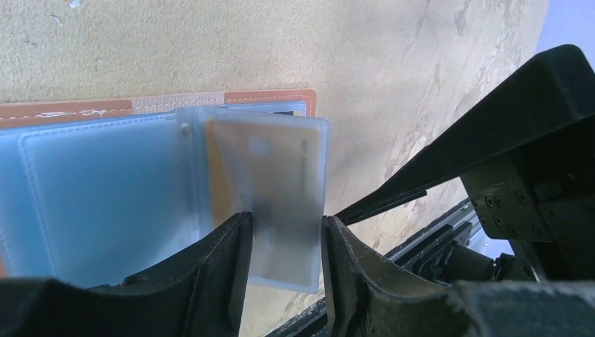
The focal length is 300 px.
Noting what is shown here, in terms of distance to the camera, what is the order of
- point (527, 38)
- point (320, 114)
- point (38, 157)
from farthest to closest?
point (527, 38) > point (320, 114) > point (38, 157)

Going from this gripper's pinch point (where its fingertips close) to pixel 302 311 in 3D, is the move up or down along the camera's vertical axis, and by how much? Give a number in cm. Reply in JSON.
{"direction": "down", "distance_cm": 9.6}

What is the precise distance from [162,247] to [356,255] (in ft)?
0.340

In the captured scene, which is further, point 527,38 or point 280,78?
point 527,38

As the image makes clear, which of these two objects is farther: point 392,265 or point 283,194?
point 283,194

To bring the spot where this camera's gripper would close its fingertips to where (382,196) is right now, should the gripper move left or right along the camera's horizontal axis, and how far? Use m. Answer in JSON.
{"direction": "right", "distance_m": 0.046}

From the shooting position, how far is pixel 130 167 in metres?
0.128

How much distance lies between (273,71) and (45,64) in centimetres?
9.8

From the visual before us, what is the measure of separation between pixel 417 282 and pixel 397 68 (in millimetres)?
217

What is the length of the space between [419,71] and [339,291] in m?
0.249

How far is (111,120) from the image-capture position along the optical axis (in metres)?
0.119

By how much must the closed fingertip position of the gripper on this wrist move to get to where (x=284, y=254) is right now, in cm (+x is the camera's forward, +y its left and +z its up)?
(0.7, 0.1, -1.9)

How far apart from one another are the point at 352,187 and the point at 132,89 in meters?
0.179

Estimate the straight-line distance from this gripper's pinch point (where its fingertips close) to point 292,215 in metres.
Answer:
0.004

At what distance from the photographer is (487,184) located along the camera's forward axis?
0.146 meters

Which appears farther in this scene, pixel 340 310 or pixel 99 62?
pixel 99 62

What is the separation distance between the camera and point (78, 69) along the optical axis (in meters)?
0.107

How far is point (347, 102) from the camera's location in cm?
21.6

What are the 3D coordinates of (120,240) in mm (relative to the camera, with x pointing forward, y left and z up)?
(133, 80, -31)

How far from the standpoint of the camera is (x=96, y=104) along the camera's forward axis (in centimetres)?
11.4

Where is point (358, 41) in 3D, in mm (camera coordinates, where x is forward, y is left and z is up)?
(206, -39, 88)

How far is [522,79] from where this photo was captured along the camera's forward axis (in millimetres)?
90

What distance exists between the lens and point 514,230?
0.139 metres

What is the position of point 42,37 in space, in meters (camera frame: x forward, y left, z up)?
(0.099, 0.085, 0.044)

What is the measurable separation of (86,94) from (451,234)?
0.493 metres

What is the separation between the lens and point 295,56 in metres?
0.172

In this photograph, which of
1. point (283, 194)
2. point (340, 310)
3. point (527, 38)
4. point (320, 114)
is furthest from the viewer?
point (527, 38)
